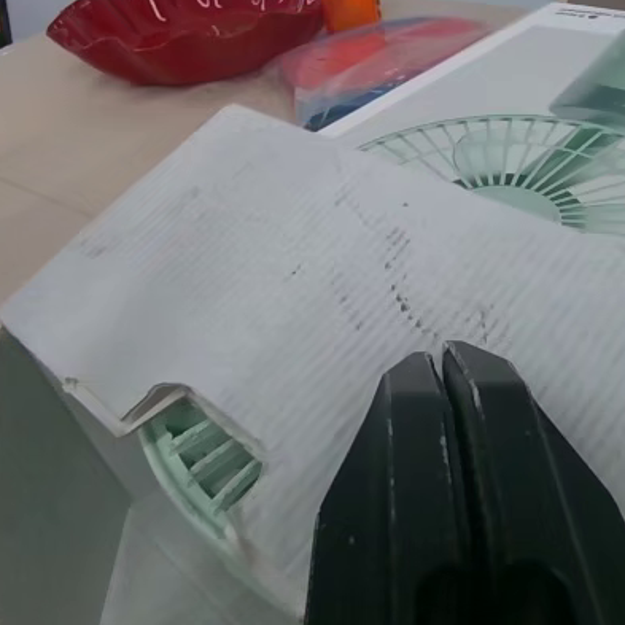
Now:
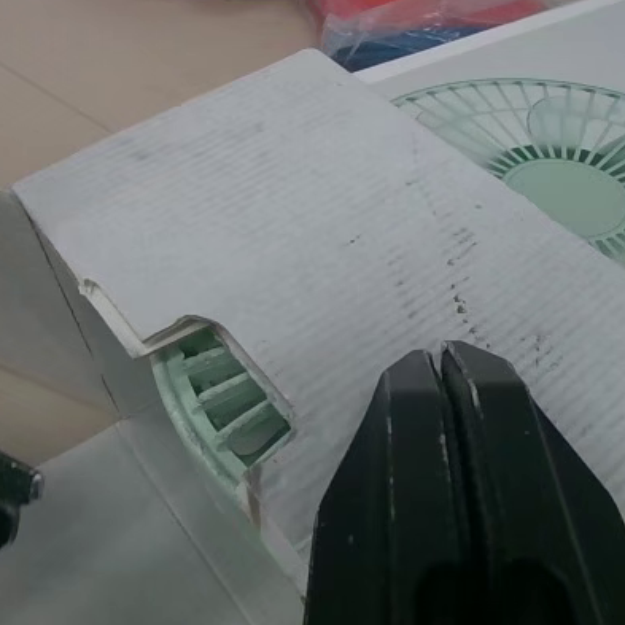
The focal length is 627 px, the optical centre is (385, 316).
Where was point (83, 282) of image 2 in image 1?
[65, 380]
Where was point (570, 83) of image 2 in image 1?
[488, 116]
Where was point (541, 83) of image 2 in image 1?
[462, 121]
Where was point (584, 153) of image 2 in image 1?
[509, 176]
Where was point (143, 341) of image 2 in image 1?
[122, 419]
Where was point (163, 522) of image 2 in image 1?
[189, 594]
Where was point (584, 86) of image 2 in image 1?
[501, 116]
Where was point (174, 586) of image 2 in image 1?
out of view
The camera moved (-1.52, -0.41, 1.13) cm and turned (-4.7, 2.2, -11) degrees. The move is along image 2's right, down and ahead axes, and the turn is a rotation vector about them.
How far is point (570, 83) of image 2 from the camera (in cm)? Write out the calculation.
In image 1: (488, 116)
Lens distortion: small
Corrected for the turn = (488, 116) rotated by (4.7, -2.2, 11) degrees = (508, 81)
Parallax in x = 508 - 570 = -62 px
Pixels from centre = 508 - 385 = 123 px
Depth = (focal length * move right - pixels from centre * move ahead) / parallax = (627 * (-1.52) - 123 * 1.13) / (-62) = (-953.04 - 138.99) / (-62) = -1092.03 / (-62) = 17.6 cm
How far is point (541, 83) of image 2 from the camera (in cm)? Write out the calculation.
In image 1: (462, 121)
Lens distortion: small
Corrected for the turn = (462, 121) rotated by (4.7, -2.2, 11) degrees = (481, 81)
Parallax in x = 481 - 541 = -60 px
Pixels from centre = 481 - 385 = 96 px
Depth = (focal length * move right - pixels from centre * move ahead) / parallax = (627 * (-1.52) - 96 * 1.13) / (-60) = (-953.04 - 108.48) / (-60) = -1061.52 / (-60) = 17.7 cm
